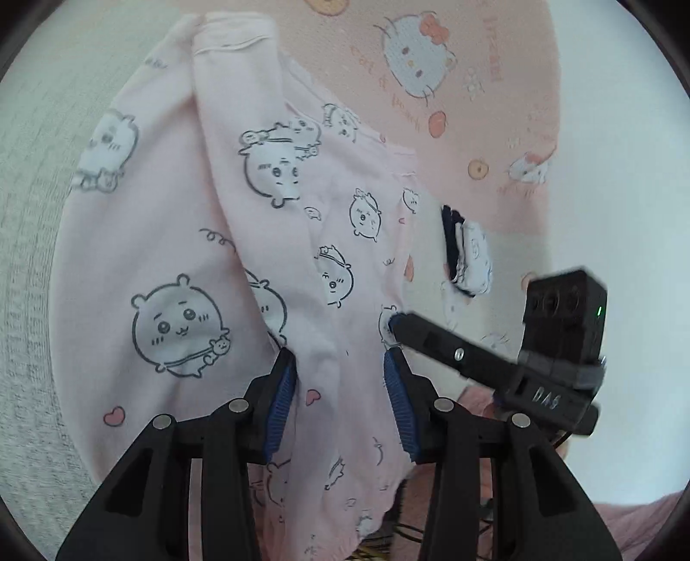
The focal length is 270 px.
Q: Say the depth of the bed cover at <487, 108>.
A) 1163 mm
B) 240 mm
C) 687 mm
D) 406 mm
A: D) 406 mm
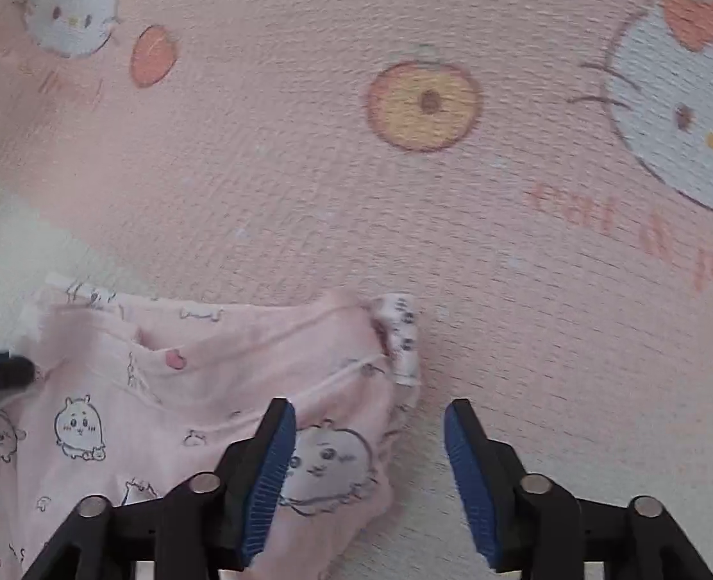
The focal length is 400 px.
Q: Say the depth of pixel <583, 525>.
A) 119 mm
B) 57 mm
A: B) 57 mm
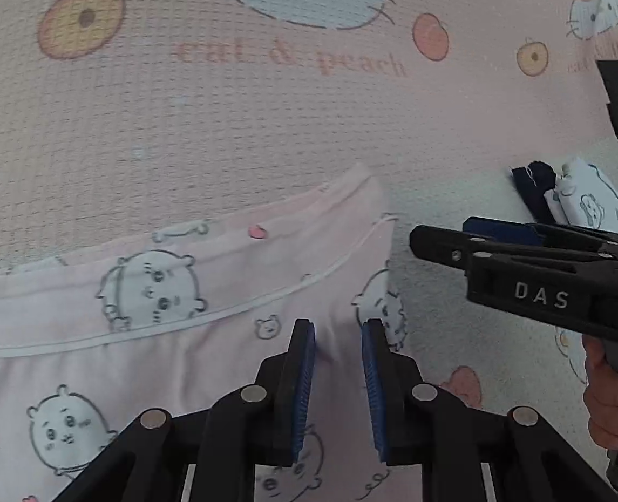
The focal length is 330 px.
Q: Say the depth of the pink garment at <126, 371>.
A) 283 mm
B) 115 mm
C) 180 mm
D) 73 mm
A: B) 115 mm
